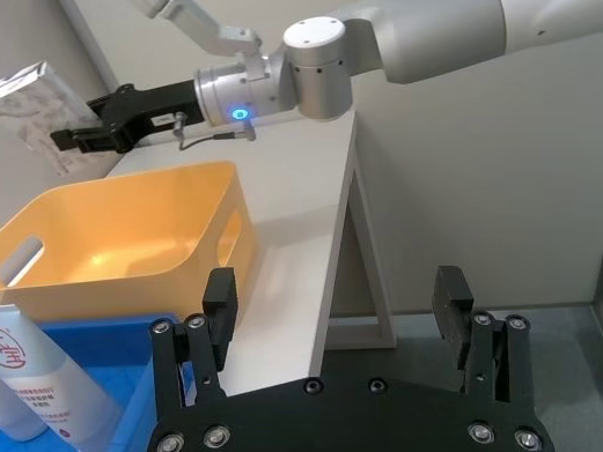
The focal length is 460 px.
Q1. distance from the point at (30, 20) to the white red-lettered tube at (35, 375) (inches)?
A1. ~27.1 in

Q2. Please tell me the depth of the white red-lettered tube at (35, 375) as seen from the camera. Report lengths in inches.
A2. About 14.8 in from the camera.

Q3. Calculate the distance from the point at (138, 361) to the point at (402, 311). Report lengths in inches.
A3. It comes to 33.4 in.

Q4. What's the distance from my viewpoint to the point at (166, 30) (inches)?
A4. The depth is 33.2 in.

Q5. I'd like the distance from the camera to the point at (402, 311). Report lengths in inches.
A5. The depth is 48.6 in.

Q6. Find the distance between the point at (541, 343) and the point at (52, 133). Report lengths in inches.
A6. Best guess: 48.4 in.

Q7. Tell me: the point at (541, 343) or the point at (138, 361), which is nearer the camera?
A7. The point at (138, 361) is nearer the lens.

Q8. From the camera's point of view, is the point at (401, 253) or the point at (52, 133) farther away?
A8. The point at (401, 253) is more distant.

